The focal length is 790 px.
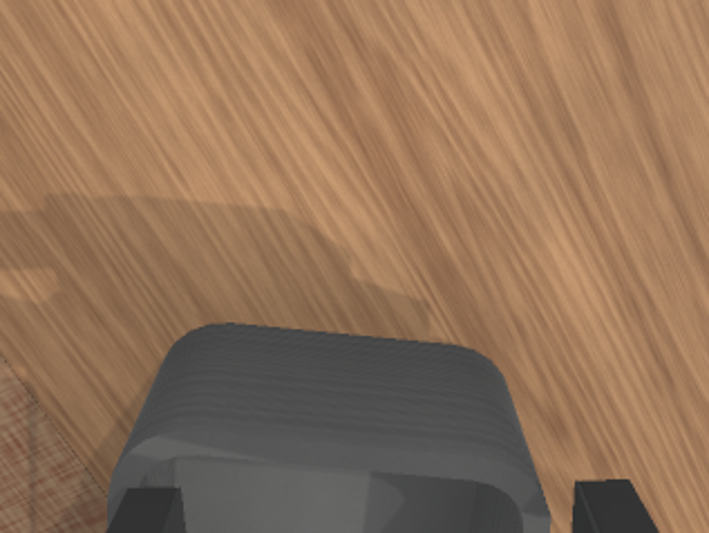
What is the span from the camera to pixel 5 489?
22.4 centimetres

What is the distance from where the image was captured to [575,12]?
174 mm

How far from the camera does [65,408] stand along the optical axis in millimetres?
214

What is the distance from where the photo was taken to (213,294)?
201mm

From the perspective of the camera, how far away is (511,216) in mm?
193

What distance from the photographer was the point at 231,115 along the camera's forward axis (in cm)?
18.3

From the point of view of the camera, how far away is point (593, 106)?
182mm
